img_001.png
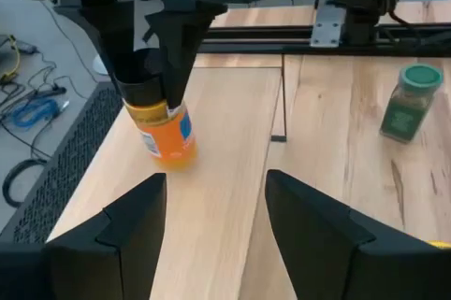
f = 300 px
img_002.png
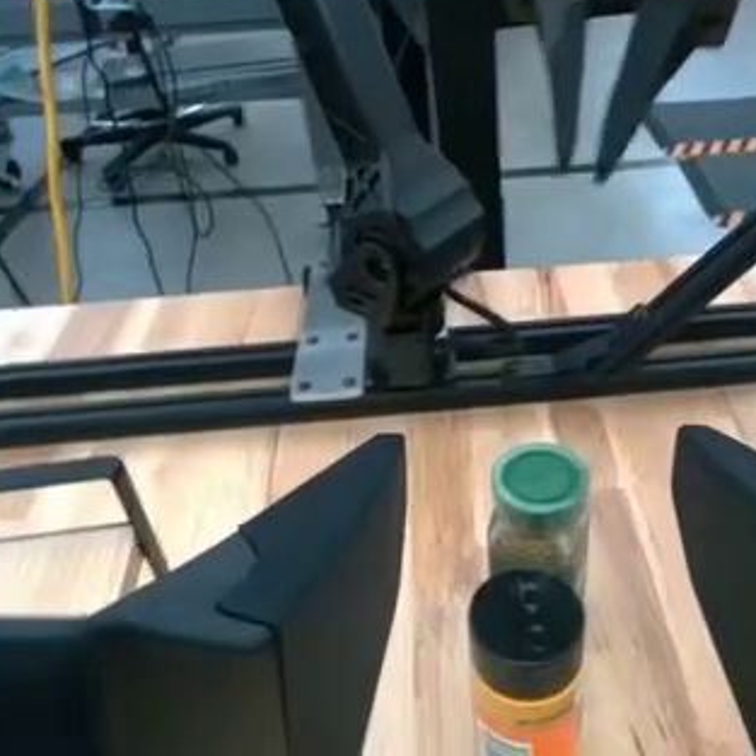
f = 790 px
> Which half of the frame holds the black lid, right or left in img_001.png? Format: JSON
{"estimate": "left"}
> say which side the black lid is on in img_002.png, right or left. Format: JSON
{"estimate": "right"}
